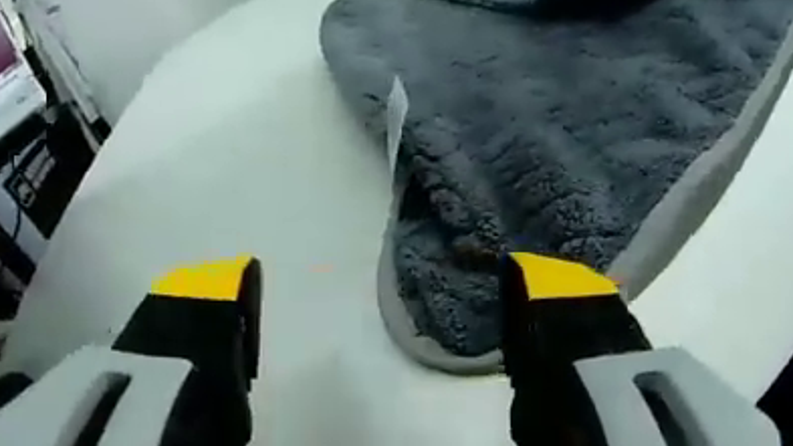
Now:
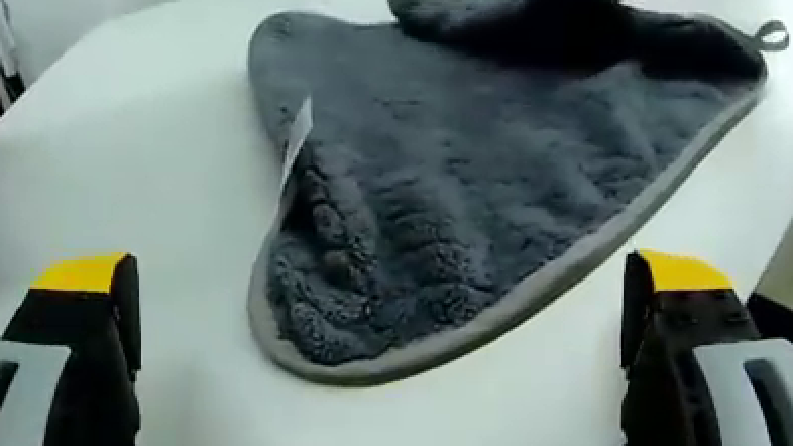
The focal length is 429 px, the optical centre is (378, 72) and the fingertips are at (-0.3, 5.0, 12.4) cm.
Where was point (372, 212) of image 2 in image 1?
[488, 184]
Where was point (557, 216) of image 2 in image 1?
[669, 142]
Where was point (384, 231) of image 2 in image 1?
[504, 200]
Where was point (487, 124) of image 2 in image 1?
[574, 63]
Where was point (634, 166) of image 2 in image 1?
[734, 79]
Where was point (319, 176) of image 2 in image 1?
[428, 159]
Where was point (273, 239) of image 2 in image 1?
[394, 230]
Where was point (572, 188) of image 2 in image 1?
[677, 113]
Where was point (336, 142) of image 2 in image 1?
[433, 118]
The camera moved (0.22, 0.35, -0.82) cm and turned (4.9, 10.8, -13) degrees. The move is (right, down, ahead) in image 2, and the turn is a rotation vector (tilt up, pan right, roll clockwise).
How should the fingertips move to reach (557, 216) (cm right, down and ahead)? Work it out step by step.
In image 1: (669, 142)
Lens distortion: too large to triangulate
Depth by eye ≈ 14.3 cm
Right of the camera ≈ 6.7 cm
Down from the camera ≈ 5.4 cm
From the fingertips = (right, down, depth) - fingertips = (6.7, 5.4, 14.3) - (-0.3, 5.0, 12.4) = (7.0, 0.4, 1.9) cm
Between the fingers? no
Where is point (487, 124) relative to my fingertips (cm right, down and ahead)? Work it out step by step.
In image 1: (574, 63)
Lens distortion: small
Without the rotation = (574, 63) rotated by (-4.9, -10.8, 13) degrees = (478, 132)
Shift in x = 478 - 487 = -9 px, too small to triangulate
Depth by eye ≈ 21.6 cm
Right of the camera = (x - centre x) * depth / focal length = (487 - 378) * 21.6 / 429 = 5.5 cm
Down from the camera = (y - centre y) * depth / focal length = (124 - 72) * 21.6 / 429 = 2.6 cm
From the fingertips = (right, down, depth) - fingertips = (5.5, 2.6, 21.6) - (-0.3, 5.0, 12.4) = (5.8, -2.4, 9.2) cm
Between the fingers? no
